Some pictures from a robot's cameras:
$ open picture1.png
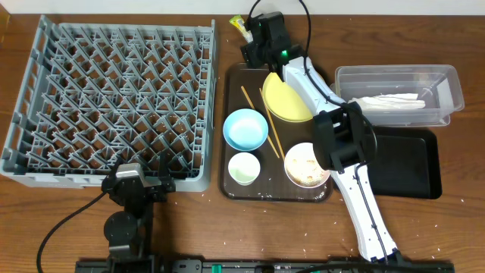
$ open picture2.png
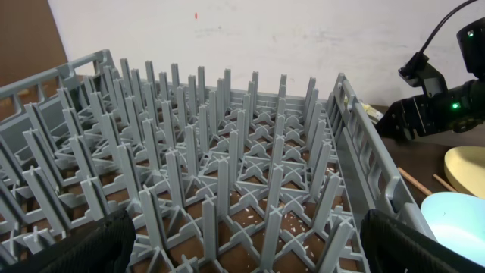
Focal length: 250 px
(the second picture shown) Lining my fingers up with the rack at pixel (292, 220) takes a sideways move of 6 cm right.
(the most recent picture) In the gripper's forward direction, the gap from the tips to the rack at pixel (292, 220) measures 14 cm.
